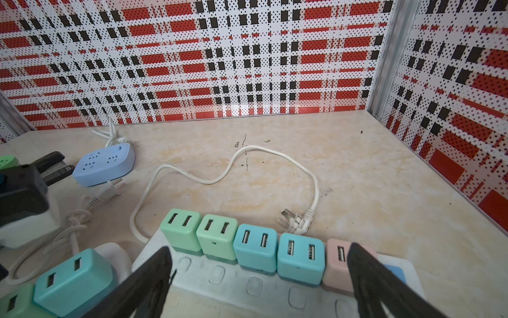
what correction lines the end effector up with the long white power strip @ (270,296)? horizontal and vertical
Measure in m. Return JSON. Use signs: + is right and up.
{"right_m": 0.014, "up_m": -0.104}
Q: how far are the fingertips from the blue block @ (254,243)? Measure in m. Return JSON.
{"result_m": 0.076}
Is the blue power strip @ (106,163) left or right of the gripper, and by how much? Measure in m. Return JSON. Count right as positive.
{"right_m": -0.305}
Determine if the end effector, advanced 0.2 metres along its pointing direction, would still be short of the blue power strip @ (106,163). Return JSON.
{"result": true}
Forward distance along the gripper's axis, fingertips to the long white power strip @ (270,296)? Measure in m. Return JSON.
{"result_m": 0.034}
